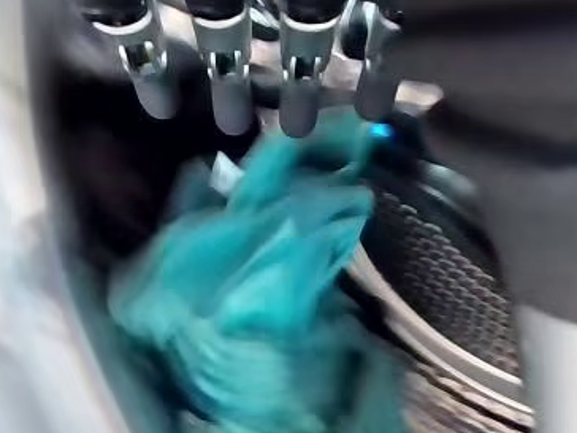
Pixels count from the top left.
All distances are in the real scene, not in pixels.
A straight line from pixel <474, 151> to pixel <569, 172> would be 0.011 meters long.
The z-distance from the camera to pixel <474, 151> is 0.062 meters.
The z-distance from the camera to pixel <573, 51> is 0.048 meters.
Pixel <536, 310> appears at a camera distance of 0.070 meters.
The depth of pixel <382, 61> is 0.066 meters.
